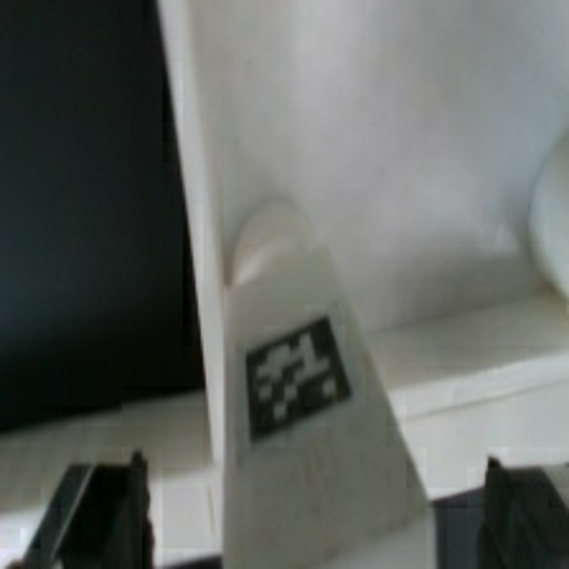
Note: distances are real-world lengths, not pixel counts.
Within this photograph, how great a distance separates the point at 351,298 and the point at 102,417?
97 millimetres

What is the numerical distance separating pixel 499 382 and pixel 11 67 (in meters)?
0.17

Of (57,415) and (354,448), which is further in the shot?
(57,415)

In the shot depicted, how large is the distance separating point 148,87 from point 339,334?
8.2 cm

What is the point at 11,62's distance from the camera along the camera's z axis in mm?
126

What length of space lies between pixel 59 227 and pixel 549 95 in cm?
17.5

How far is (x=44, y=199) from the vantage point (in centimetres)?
13.5

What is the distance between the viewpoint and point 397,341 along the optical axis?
0.15 meters

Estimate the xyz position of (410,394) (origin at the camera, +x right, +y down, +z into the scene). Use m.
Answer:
(0.041, 0.022, 0.135)

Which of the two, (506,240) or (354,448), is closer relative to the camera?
(354,448)

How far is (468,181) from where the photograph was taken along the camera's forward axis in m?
0.15

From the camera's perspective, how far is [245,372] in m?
0.09

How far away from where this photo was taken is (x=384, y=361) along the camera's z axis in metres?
0.14

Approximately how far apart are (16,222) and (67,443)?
4.6cm

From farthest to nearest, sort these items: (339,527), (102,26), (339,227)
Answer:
(339,227) → (102,26) → (339,527)

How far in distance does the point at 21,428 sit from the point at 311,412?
0.13m

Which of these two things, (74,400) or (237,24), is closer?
(237,24)

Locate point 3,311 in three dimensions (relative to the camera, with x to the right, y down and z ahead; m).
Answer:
(-0.101, 0.006, 0.142)

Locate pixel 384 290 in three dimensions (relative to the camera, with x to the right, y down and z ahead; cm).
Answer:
(3.7, 0.2, 15.5)

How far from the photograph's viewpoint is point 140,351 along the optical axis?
0.15 m

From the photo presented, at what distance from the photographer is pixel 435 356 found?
144mm

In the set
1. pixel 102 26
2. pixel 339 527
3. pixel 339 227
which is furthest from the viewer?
pixel 339 227

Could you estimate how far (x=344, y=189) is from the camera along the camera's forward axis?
0.14 meters
